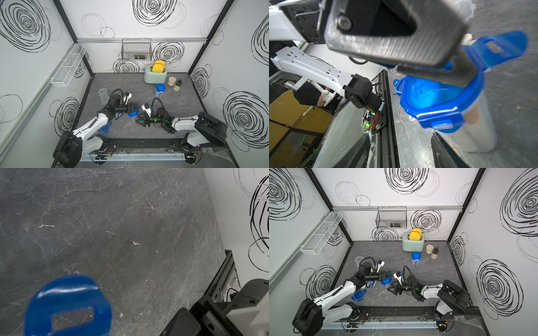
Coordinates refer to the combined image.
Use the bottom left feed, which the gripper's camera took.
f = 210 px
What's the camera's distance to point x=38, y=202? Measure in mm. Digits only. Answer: 242
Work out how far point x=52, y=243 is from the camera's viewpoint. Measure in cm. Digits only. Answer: 24.7
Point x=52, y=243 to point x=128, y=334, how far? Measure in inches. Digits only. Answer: 6.0
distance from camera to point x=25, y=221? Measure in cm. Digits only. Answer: 23.1
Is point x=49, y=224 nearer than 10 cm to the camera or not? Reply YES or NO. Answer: NO
